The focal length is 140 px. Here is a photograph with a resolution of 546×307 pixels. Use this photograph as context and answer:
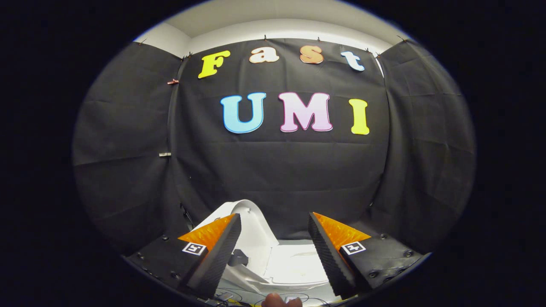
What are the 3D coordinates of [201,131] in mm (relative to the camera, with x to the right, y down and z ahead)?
(-570, -241, 939)

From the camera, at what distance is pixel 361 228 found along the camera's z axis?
1.023 m

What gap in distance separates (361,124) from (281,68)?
31.25 inches

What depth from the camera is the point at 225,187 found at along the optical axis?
3.301 feet

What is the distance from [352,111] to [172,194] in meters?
1.707

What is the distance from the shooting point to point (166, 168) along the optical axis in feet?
3.074

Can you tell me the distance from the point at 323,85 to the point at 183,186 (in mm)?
1502

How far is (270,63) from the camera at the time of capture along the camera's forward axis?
2.878 ft

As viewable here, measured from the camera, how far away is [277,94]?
905 millimetres

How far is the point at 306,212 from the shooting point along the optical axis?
1.000 meters

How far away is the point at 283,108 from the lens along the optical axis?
0.911 metres

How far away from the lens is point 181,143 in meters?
0.981

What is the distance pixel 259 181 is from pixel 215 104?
0.751 m

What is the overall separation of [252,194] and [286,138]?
0.518 meters

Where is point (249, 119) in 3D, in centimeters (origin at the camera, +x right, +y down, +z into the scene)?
(-18.8, -31.5, 92.5)

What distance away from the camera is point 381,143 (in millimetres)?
896

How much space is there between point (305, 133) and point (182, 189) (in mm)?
1173

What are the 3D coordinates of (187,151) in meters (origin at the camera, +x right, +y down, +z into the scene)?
(-0.741, -0.076, 0.985)
